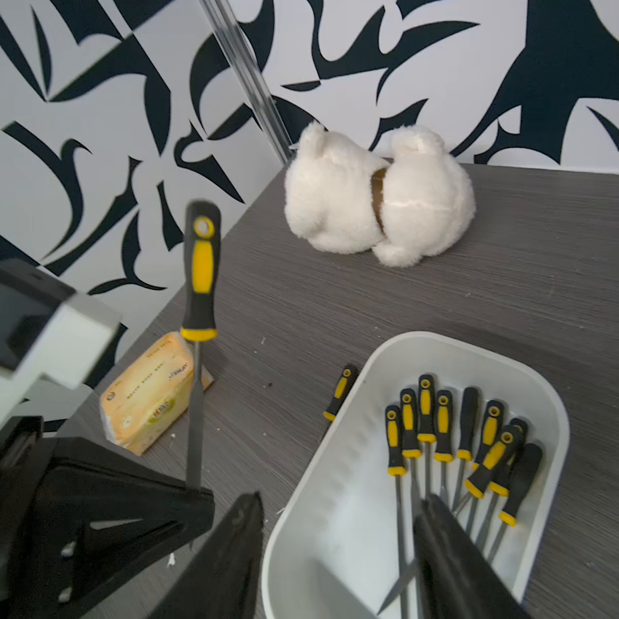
<question>How far from the tips of my gripper is the shallow white plastic storage box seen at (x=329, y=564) (cm)?</question>
<answer>Approximately 25.9 cm</answer>
<question>Alignment to the plush toy, two components please: lateral and vertical. (Unit: cm)</question>
<answer>Right by 5.8 cm / up by 1.0 cm</answer>
<question>After going 20 cm forward, am I still short of the plush toy? (yes/no)</question>
<answer>Yes</answer>
